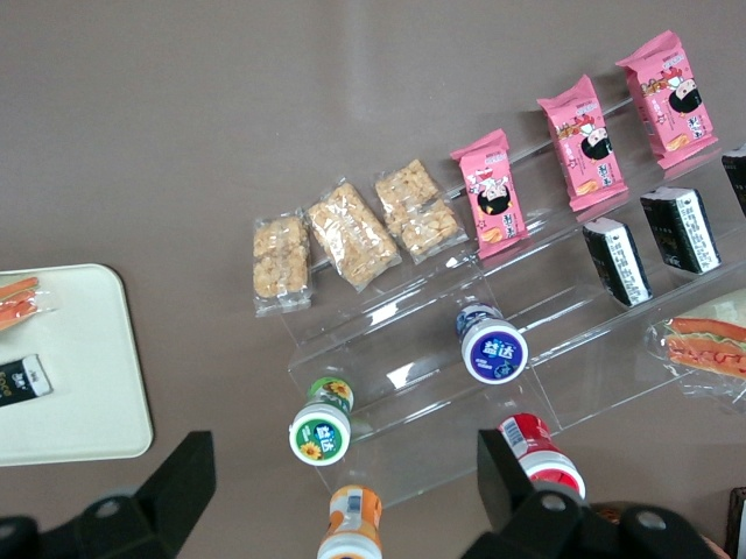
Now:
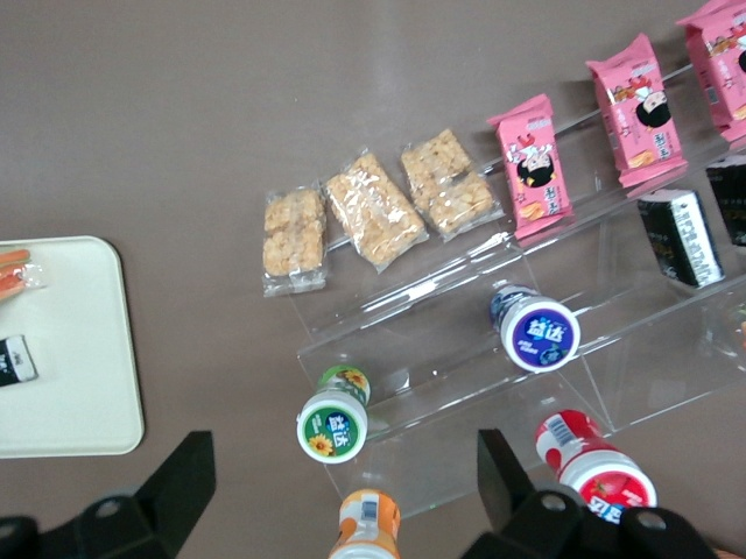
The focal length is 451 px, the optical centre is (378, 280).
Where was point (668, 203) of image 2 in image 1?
[603, 235]
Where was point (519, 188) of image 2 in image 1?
[480, 215]
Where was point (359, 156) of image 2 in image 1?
[337, 186]
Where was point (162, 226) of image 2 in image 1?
[159, 252]
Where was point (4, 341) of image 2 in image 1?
[20, 361]
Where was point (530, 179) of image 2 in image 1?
[490, 208]
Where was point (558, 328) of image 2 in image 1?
[509, 348]
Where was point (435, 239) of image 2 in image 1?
[408, 260]
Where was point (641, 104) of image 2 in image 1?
[586, 139]
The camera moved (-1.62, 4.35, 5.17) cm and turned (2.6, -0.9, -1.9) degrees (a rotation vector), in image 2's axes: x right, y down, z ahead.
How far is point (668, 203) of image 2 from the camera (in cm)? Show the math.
Same point in image 1: (603, 235)
Lens distortion: small
Without the rotation = (603, 235) rotated by (-2.6, 0.9, 1.9) degrees = (612, 263)
Disparity in y = 263 - 203 = 60 px
Pixels from centre = 263 - 280 = -17 px
Depth = (focal length * move down - pixels from centre * move ahead) / disparity = (451 * 4.35 - (-17) * 5.17) / 60 = (1961.85 - (-87.89)) / 60 = 2049.74 / 60 = 34.2 cm
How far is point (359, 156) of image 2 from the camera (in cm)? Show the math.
Same point in image 1: (337, 186)
Lens distortion: small
Without the rotation = (337, 186) rotated by (-2.6, 0.9, 1.9) degrees = (347, 206)
Disparity in y = 206 - 156 = 50 px
Pixels from centre = 206 - 280 = -74 px
Depth = (focal length * move down - pixels from centre * move ahead) / disparity = (451 * 4.35 - (-74) * 5.17) / 50 = (1961.85 - (-382.58)) / 50 = 2344.43 / 50 = 46.9 cm
